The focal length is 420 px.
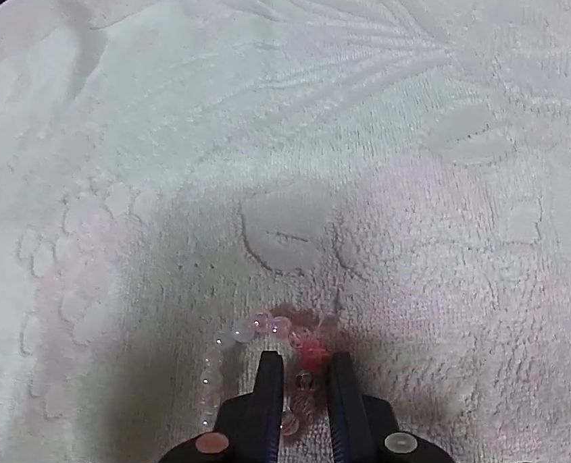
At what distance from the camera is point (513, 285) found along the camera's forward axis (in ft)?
0.396

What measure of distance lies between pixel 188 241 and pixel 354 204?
0.227 ft

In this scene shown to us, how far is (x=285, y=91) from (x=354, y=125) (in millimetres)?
48

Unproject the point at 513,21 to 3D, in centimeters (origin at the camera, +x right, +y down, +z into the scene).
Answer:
(12.7, -12.1, 18.8)

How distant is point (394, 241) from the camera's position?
140mm

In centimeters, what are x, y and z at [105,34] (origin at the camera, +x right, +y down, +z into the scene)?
(-18.2, -20.0, 35.6)

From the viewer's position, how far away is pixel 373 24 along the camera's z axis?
0.709ft

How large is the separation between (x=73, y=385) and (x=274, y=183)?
124mm

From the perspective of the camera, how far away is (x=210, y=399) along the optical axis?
13.3cm

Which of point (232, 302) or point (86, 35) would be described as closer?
point (232, 302)

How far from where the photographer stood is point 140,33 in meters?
0.321

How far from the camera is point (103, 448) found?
0.447 feet

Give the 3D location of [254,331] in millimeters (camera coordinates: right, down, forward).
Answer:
(-11, 34, 141)

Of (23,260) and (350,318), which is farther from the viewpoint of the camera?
(23,260)

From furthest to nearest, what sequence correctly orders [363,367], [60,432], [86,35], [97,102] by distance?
[86,35] > [97,102] > [60,432] > [363,367]

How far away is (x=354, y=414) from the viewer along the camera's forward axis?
0.084 metres

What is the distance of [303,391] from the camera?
12.4cm

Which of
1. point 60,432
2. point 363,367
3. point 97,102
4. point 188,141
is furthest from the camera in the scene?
point 97,102

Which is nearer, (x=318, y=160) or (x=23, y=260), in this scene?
(x=318, y=160)

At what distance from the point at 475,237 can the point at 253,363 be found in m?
0.087

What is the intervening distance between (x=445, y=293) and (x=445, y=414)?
3.9cm

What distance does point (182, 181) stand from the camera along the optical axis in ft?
0.611

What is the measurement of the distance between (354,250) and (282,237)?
28 mm
